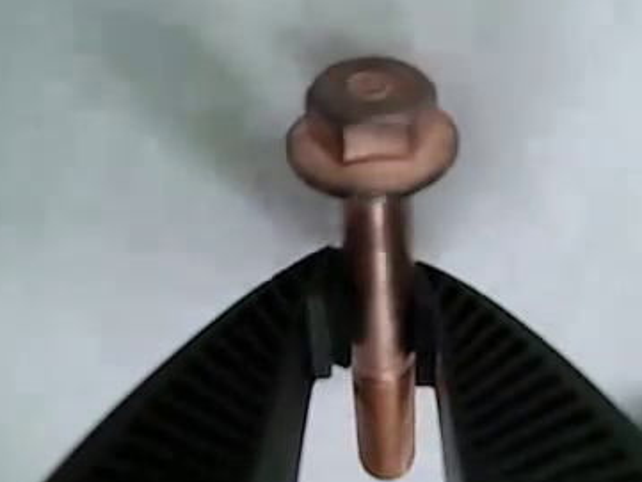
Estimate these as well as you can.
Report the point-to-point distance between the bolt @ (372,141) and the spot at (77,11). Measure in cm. 4.5
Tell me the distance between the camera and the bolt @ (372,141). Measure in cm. 9.8
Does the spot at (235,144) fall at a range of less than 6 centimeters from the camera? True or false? False.
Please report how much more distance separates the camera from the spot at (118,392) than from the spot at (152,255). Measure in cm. 3.0
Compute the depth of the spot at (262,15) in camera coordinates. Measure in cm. 10.3
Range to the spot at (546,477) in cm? 8.4
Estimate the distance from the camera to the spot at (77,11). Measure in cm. 11.0
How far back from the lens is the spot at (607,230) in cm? 11.3
